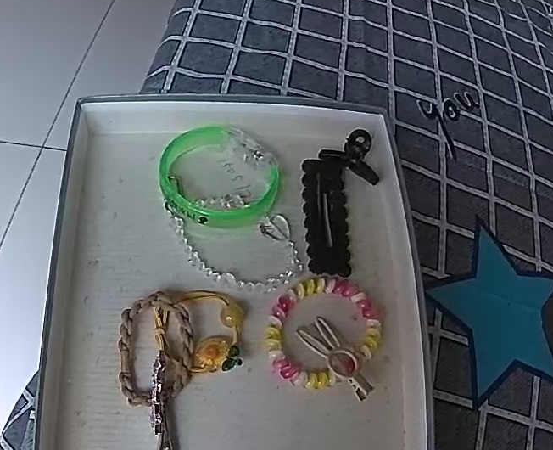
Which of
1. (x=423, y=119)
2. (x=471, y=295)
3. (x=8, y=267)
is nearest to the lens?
(x=471, y=295)

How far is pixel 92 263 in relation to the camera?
30.2cm

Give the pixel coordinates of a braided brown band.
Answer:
[152,344]

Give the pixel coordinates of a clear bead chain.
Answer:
[241,267]

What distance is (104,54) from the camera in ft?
3.70

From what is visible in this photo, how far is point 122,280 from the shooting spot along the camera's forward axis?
0.30 m

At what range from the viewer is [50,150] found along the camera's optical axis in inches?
38.89

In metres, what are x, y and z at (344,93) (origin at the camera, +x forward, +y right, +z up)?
(0.401, 0.057, 0.103)

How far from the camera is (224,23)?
16.65 inches

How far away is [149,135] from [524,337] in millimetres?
294

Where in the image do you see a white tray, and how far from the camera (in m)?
(71, 284), 0.289 m

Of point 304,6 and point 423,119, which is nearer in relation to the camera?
point 423,119

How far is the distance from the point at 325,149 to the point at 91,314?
192 mm

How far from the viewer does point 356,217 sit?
345mm

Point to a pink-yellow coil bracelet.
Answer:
[326,344]

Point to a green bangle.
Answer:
(217, 180)

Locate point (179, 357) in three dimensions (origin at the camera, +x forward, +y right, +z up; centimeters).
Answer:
(27.9, -5.3, -7.3)

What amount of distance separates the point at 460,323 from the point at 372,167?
0.12 m

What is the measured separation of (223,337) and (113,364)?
2.54 inches

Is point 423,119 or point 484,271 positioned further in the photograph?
point 423,119

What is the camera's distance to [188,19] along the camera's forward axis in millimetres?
421

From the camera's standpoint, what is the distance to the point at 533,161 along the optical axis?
411 mm
